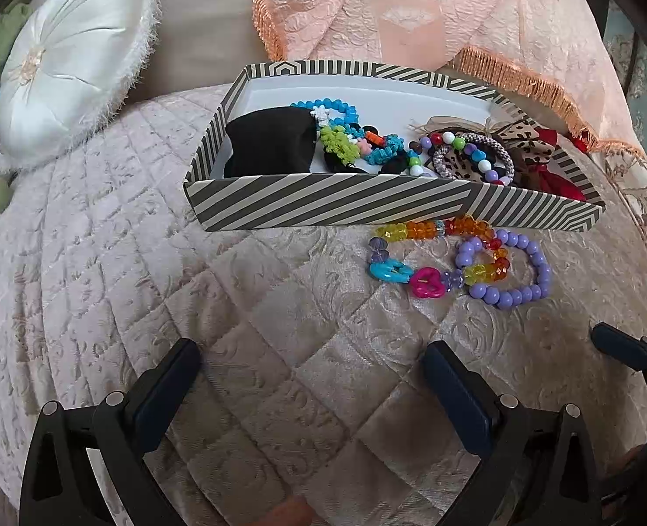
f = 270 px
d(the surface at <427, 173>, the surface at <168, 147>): 22.6 centimeters
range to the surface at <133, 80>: 23.1 centimeters
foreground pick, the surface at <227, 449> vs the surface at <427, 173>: the surface at <227, 449>
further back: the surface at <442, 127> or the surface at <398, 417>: the surface at <442, 127>
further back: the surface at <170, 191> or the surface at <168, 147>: the surface at <168, 147>
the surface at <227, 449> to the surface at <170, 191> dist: 16.8 centimeters
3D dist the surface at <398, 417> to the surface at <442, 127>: 19.3 centimeters
